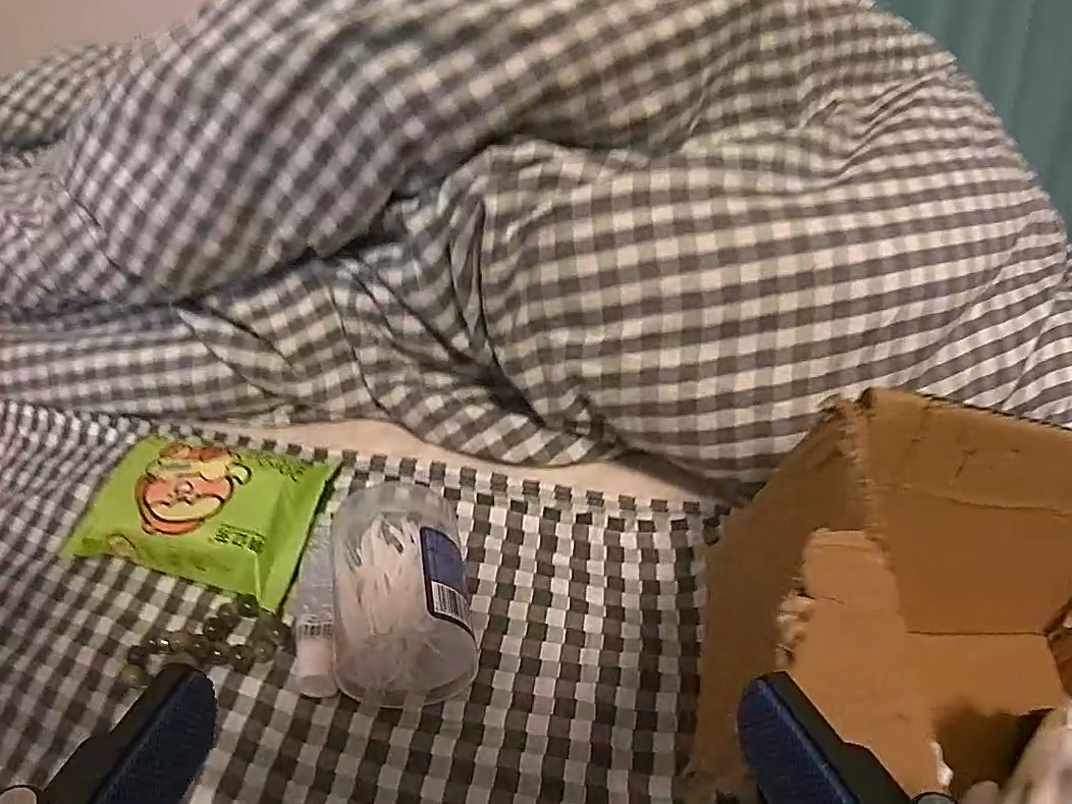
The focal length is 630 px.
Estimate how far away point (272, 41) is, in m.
0.24
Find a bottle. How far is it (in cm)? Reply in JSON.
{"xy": [404, 626], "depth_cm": 25.7}
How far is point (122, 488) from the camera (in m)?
0.31
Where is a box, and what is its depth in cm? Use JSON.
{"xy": [947, 571], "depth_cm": 24.3}
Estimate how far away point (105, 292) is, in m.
0.35
